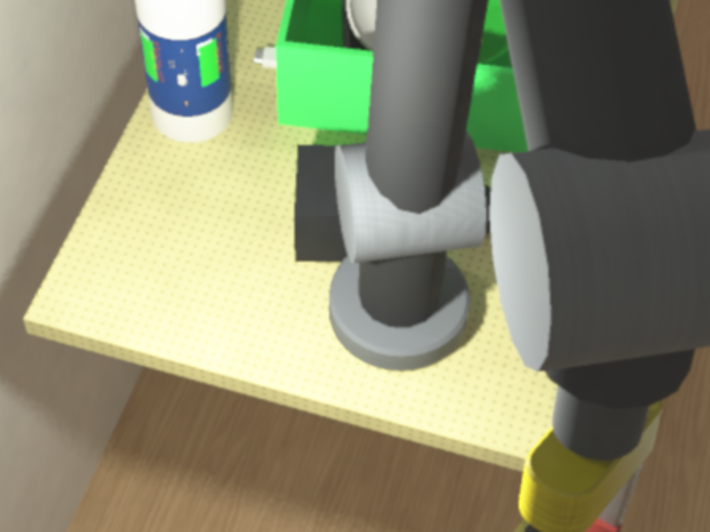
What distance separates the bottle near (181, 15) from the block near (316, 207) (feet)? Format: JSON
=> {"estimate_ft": 0.7}
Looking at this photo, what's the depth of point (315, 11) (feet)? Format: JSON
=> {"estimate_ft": 5.2}
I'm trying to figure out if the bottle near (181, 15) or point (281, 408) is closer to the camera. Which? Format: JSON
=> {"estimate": "bottle near (181, 15)"}
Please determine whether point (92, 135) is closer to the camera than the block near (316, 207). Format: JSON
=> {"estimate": false}
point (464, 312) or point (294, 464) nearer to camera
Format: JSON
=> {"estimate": "point (464, 312)"}
